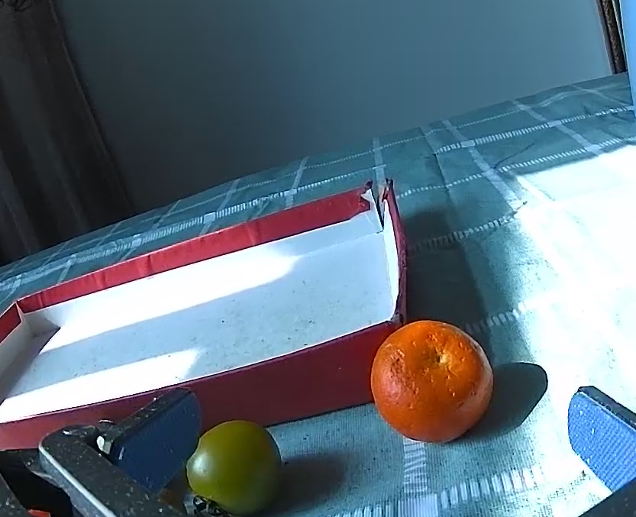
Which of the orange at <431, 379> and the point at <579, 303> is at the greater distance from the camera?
the point at <579, 303>
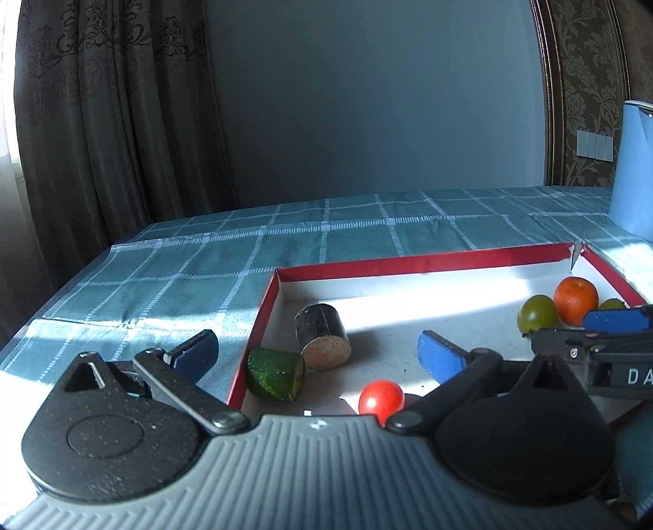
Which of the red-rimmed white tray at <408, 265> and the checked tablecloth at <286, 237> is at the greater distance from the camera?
the checked tablecloth
